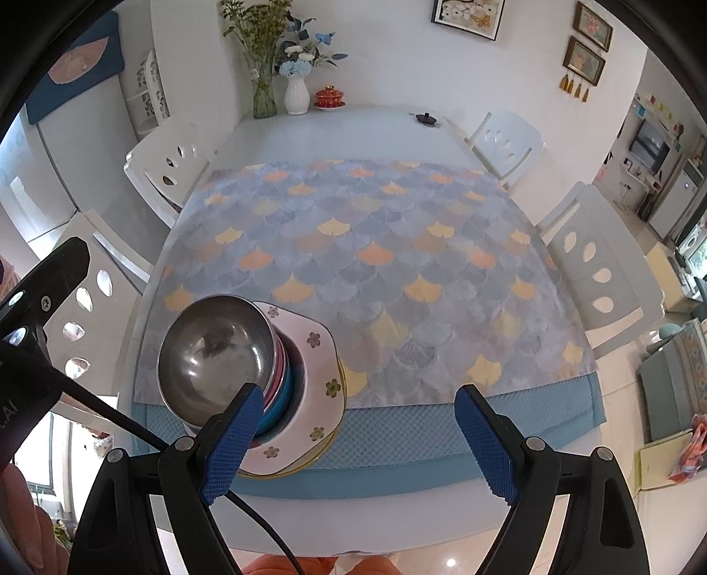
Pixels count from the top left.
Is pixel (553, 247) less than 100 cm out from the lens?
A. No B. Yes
B. Yes
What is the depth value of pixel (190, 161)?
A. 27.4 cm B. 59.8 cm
B. 59.8 cm
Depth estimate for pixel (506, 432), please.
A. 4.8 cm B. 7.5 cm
B. 7.5 cm
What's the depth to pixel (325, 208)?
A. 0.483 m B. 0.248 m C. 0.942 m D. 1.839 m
A. 0.483 m
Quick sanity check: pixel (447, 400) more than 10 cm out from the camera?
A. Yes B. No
A. Yes
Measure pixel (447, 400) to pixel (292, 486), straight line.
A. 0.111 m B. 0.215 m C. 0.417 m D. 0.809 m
B. 0.215 m
